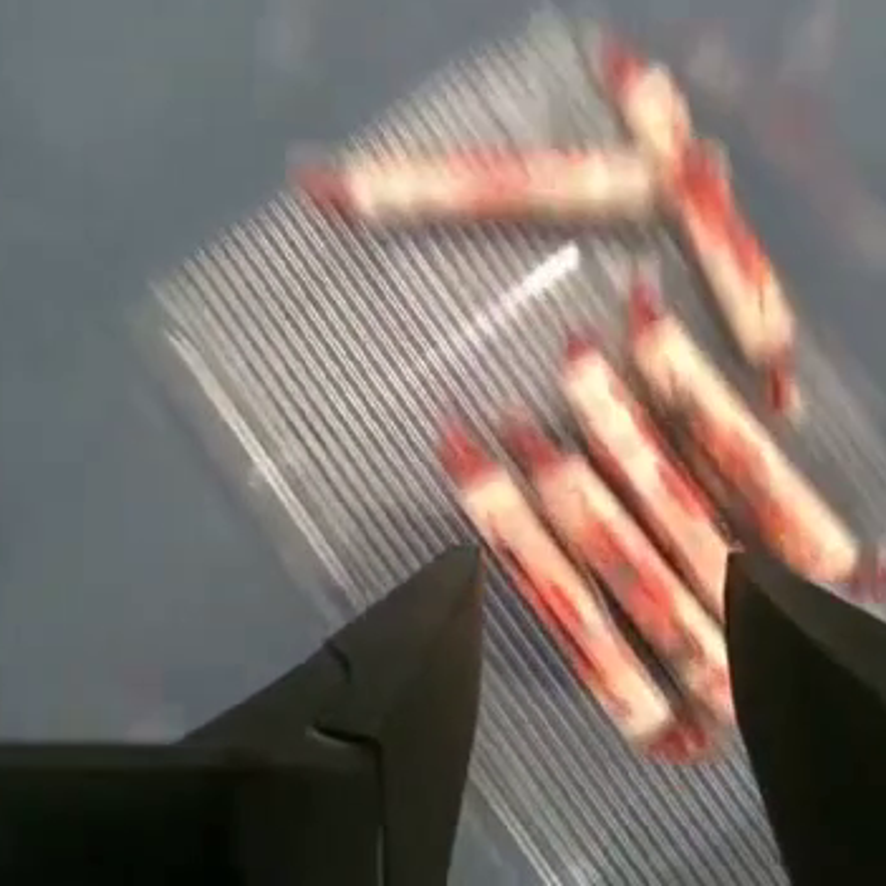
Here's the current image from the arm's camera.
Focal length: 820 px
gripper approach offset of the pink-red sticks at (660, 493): 6.3 cm
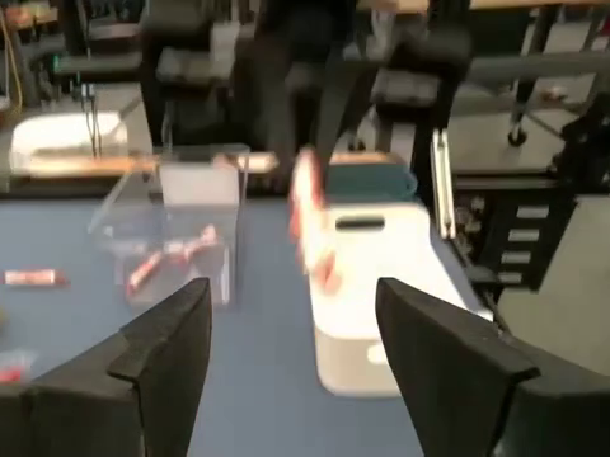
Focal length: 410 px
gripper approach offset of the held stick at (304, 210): 8.8 cm
